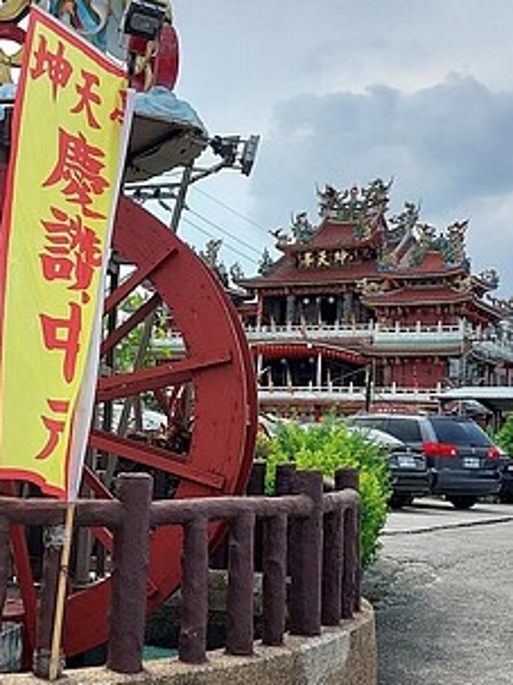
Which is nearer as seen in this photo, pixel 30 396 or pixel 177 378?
pixel 30 396

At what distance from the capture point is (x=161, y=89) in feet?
20.7

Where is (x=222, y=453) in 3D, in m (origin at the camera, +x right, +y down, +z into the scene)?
(-0.19, 0.61, 5.35)

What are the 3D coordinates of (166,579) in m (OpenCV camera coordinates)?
(-0.46, 1.22, 4.99)

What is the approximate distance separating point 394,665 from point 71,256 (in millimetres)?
3180

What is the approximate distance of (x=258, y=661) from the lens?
3554 millimetres

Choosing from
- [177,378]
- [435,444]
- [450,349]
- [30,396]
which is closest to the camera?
[30,396]

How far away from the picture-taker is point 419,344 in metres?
39.2

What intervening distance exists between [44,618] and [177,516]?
60 cm

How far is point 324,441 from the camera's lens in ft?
26.5

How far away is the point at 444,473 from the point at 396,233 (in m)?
30.8

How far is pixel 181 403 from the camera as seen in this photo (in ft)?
26.0

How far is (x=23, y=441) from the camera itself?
3295 mm

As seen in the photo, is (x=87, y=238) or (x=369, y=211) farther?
(x=369, y=211)

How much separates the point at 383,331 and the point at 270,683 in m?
37.4

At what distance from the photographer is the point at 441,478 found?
15042mm

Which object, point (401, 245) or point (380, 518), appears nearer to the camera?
point (380, 518)

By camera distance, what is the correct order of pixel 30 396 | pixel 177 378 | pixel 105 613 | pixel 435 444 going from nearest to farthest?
pixel 30 396
pixel 105 613
pixel 177 378
pixel 435 444

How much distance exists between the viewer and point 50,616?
129 inches

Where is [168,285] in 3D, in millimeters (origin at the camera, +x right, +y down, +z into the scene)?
(-502, -319, 5607)

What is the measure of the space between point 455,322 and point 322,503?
37.4m

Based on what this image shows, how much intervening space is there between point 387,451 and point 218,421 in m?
7.75

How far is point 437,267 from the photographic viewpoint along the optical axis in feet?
135
